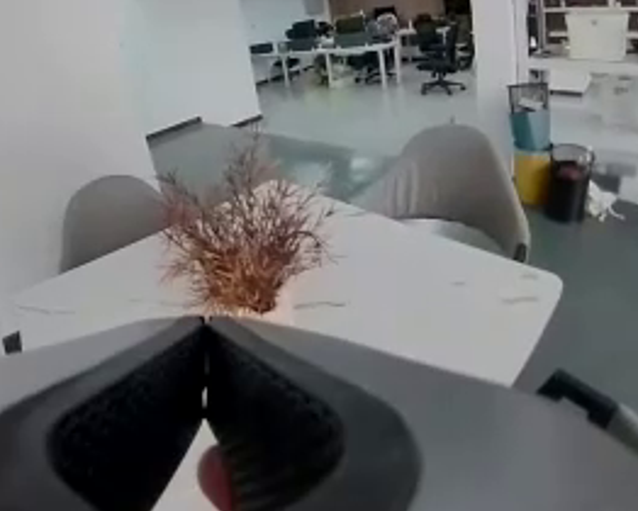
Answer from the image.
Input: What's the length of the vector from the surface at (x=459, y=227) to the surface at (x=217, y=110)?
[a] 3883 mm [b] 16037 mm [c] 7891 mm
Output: a
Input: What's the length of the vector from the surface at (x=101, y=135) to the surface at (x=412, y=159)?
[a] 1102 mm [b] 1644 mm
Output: a
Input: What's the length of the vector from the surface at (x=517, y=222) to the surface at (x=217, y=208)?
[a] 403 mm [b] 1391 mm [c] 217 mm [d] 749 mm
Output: d
